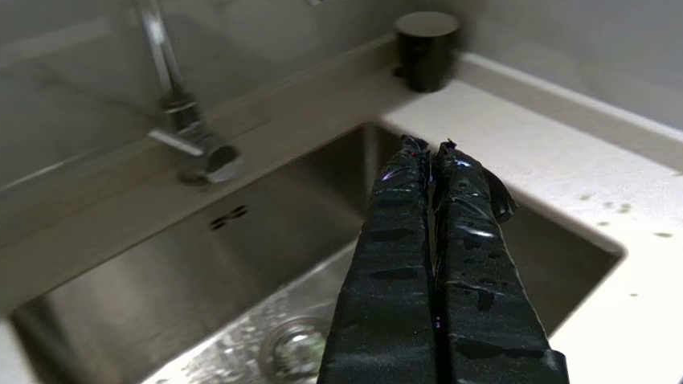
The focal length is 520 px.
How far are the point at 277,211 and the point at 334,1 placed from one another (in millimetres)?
324

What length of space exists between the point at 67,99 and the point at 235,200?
21.9 cm

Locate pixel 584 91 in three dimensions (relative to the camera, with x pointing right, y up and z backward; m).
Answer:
(0.328, 0.135, -0.687)

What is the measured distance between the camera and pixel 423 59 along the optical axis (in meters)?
0.772

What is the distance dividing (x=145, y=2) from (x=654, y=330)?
1.913 feet

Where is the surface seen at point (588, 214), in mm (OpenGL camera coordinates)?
(282, -25, -578)

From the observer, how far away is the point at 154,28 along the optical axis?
55.9 cm

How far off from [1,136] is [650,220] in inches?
27.92

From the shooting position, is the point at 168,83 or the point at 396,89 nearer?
the point at 168,83

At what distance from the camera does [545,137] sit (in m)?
0.698

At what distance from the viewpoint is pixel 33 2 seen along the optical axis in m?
0.542

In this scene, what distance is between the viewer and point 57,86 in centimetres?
59.0

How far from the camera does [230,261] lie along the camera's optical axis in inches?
28.28

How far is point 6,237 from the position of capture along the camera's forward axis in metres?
0.608

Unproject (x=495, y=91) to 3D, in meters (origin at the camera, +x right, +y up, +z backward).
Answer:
(0.235, 0.153, -0.785)

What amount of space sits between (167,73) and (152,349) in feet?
1.174

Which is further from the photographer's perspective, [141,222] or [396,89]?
[396,89]

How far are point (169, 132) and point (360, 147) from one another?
0.916 feet

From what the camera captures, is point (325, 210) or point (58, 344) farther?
point (325, 210)

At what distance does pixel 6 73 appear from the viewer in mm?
553

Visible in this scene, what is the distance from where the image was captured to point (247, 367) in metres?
0.712
